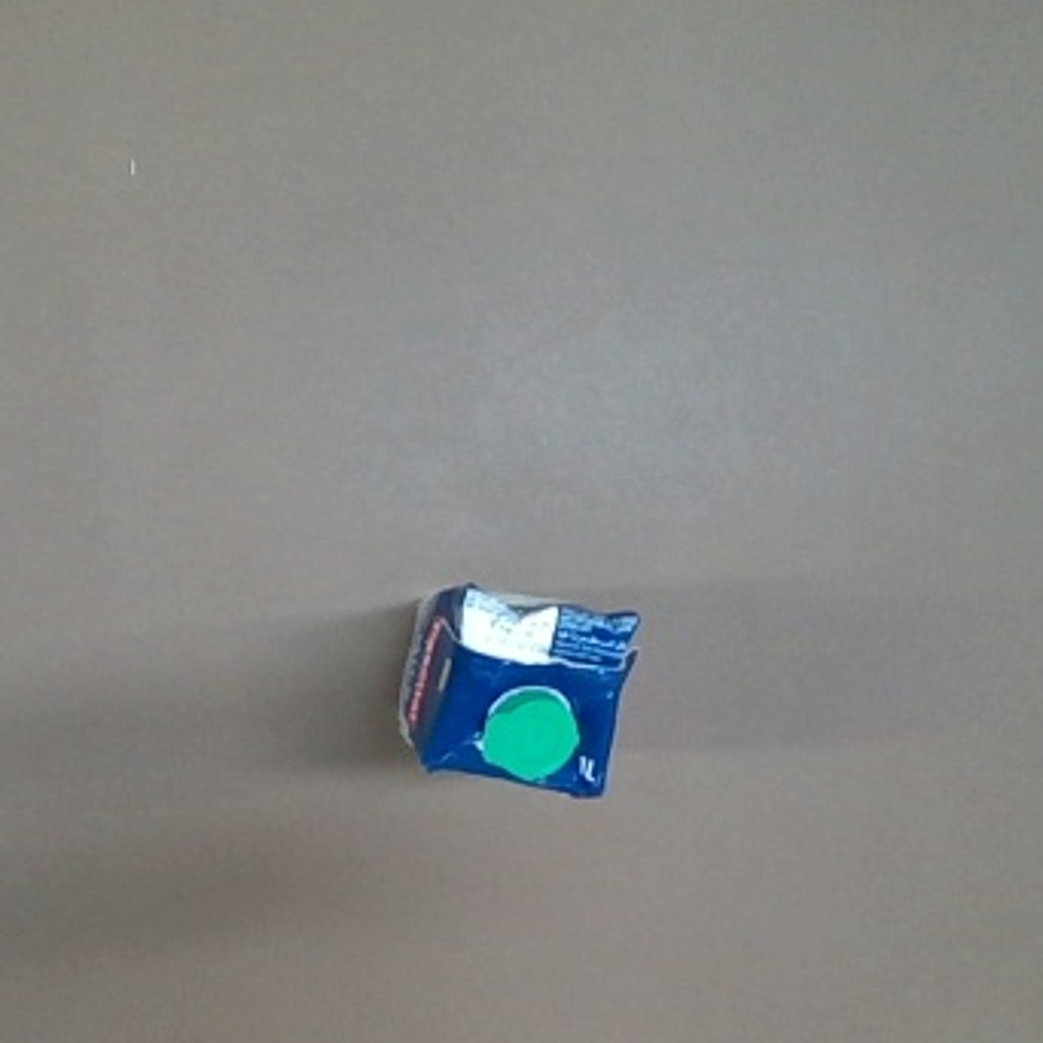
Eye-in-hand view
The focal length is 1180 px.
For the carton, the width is 0.064 metres.
